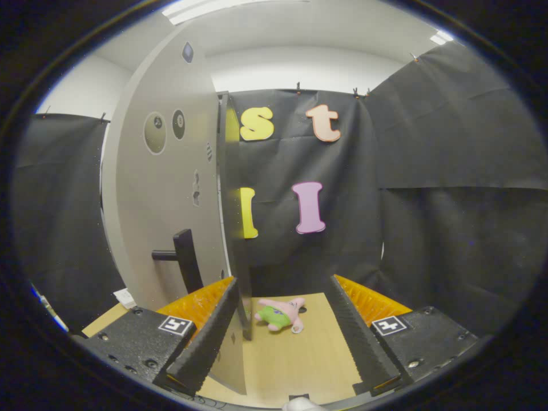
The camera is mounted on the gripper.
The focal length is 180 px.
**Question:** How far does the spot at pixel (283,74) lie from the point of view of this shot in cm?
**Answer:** 92.1 cm

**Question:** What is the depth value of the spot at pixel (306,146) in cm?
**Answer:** 94.0 cm

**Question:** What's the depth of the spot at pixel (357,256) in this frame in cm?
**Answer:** 92.8 cm

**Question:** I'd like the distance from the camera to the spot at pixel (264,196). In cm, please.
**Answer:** 98.1 cm

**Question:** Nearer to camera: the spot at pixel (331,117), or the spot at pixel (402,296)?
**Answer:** the spot at pixel (402,296)

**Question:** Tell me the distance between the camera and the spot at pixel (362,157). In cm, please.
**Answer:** 89.7 cm

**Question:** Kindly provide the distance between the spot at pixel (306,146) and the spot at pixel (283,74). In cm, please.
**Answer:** 65.4 cm

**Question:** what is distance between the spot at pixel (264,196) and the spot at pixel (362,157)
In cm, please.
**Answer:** 59.4 cm

